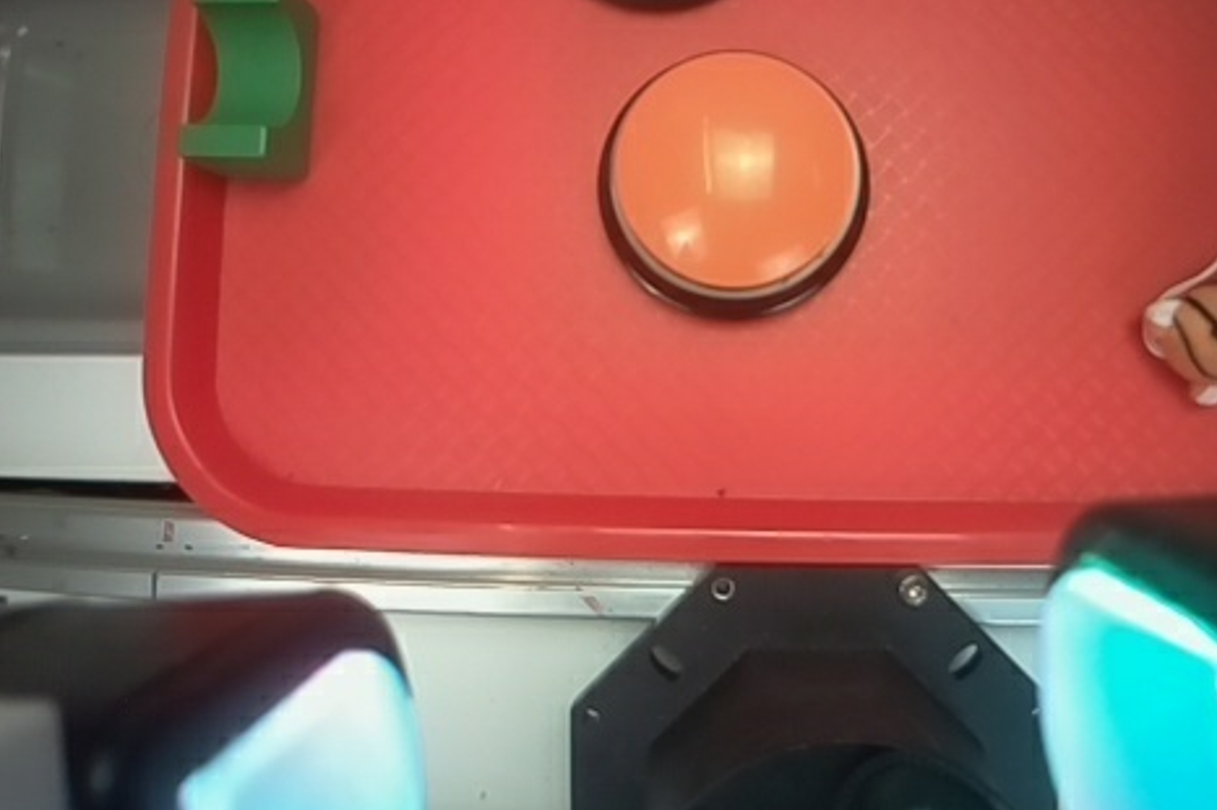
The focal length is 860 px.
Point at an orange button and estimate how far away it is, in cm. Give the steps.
Pixel: (728, 178)
Opposite edges: (603, 184), (869, 184)
Apparent size = 869 - 603 = 266 px
Real size: about 7.9 cm
Depth = focal length * real size / apparent size = 860 * 7.9 / 266 = 25.5 cm
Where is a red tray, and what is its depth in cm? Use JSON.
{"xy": [1043, 451], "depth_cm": 28.6}
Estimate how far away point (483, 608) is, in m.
0.279
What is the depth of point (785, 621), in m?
0.271
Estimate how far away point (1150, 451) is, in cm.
28.7
